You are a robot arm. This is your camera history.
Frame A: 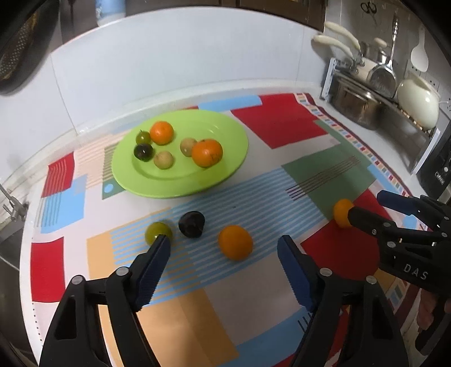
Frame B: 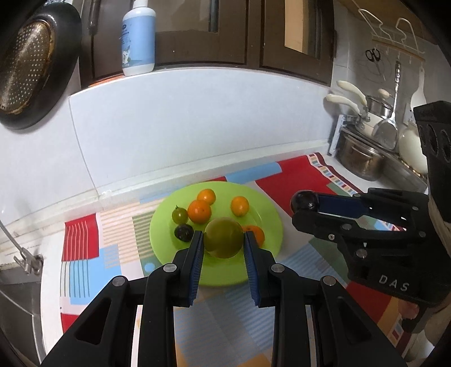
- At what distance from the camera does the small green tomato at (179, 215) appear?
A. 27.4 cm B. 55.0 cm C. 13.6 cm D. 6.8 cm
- A. 27.4 cm
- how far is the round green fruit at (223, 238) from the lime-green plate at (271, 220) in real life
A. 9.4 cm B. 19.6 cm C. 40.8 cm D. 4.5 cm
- B. 19.6 cm
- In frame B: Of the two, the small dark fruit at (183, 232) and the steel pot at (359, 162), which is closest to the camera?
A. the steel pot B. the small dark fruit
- B. the small dark fruit
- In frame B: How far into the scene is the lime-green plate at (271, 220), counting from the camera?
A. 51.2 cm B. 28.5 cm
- B. 28.5 cm
